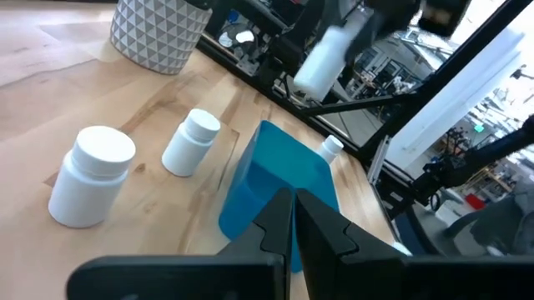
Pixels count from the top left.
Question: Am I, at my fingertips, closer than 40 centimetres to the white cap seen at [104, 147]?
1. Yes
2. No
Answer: 1

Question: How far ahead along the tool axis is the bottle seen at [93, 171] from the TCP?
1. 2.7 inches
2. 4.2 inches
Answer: 1

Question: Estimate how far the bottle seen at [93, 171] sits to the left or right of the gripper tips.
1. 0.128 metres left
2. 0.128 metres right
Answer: 1

